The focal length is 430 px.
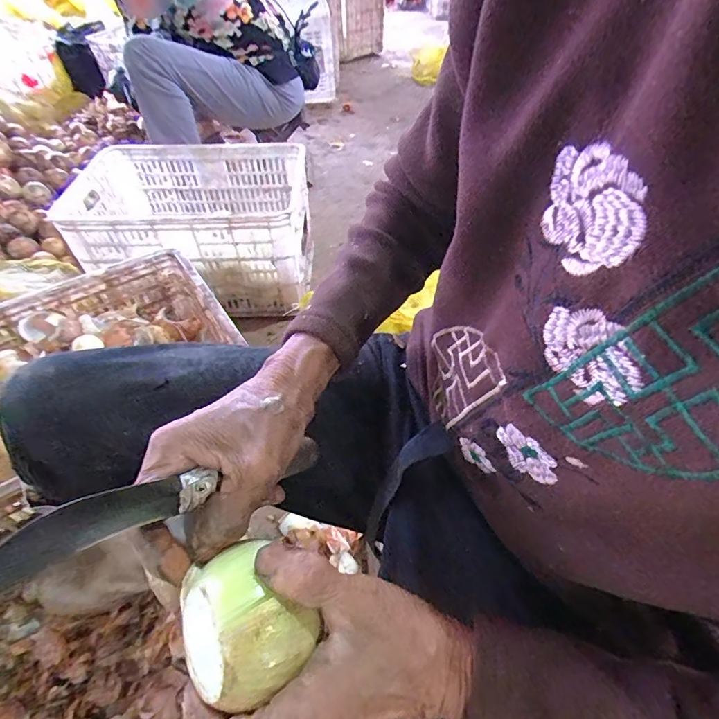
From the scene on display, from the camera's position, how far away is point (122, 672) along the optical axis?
0.60 meters

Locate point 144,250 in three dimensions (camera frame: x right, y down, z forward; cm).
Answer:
(-48.5, -24.6, 97.5)

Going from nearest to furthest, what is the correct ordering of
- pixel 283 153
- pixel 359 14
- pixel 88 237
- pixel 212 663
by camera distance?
1. pixel 212 663
2. pixel 88 237
3. pixel 283 153
4. pixel 359 14

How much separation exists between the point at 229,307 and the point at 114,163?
45.8 centimetres

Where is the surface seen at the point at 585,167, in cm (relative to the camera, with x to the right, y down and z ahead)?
(8.0, -6.8, 15.3)

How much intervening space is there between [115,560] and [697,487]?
2.232 feet

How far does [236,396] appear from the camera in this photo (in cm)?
25.0

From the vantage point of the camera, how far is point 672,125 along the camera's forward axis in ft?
0.41

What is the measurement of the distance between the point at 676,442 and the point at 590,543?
9.2cm

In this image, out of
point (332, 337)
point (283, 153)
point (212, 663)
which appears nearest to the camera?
point (212, 663)

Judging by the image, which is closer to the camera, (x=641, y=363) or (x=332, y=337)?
(x=641, y=363)

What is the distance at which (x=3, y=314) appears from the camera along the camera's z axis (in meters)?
0.72

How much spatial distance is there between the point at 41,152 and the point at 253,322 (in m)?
1.08

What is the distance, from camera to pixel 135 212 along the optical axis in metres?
1.21

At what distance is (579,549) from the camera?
21.7cm

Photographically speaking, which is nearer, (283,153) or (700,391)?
(700,391)

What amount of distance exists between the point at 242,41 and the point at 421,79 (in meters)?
1.36

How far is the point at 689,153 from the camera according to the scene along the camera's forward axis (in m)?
0.12

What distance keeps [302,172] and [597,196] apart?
3.323 feet

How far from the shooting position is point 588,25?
148mm

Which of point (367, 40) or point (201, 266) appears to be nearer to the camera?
point (201, 266)

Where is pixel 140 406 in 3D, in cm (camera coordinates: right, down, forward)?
(-17.2, 3.7, 34.1)

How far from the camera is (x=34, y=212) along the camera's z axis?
1231 mm
